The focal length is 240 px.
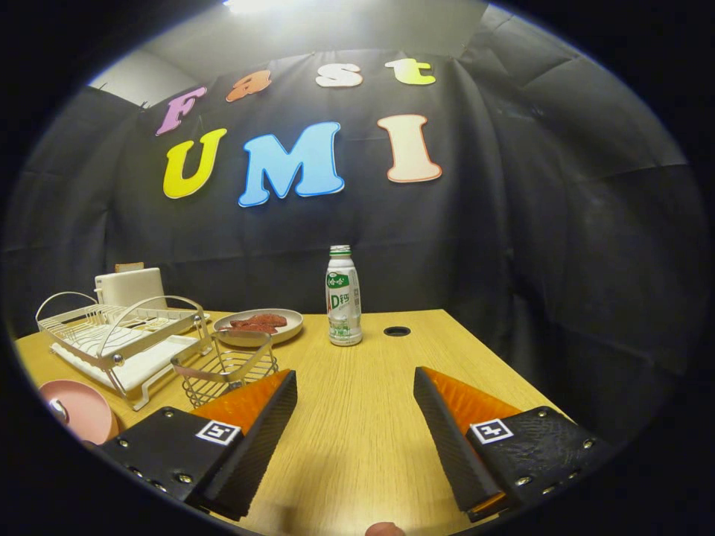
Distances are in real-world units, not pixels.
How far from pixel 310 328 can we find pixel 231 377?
358 millimetres

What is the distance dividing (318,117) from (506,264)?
30.83 inches

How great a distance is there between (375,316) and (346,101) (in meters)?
0.78

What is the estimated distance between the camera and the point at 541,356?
1.447 ft

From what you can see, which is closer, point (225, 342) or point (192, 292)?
point (225, 342)

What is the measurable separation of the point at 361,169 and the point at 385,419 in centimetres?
65.6

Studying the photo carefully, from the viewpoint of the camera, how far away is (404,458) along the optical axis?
0.424 feet

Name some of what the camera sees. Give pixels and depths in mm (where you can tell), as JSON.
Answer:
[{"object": "upright white bottle", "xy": [342, 298], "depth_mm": 386}, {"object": "dish rack", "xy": [118, 335]}, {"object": "bare wooden table", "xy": [353, 447], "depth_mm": 149}, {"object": "small wire basket", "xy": [225, 368]}, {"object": "pink plate", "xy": [79, 409]}, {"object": "white boxy appliance", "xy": [129, 287]}]

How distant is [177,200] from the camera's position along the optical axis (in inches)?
25.92

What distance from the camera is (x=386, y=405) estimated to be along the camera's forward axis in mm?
213

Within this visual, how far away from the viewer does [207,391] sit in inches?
8.78

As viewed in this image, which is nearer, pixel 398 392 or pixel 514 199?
pixel 398 392

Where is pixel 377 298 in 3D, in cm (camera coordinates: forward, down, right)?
(63.9, 9.3, 5.4)

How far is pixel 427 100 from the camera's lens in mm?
618

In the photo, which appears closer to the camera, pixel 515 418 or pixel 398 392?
pixel 515 418

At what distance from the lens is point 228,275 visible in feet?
2.16

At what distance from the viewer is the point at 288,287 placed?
25.70 inches

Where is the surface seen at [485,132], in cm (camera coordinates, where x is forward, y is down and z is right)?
(58.7, -50.8, 40.6)
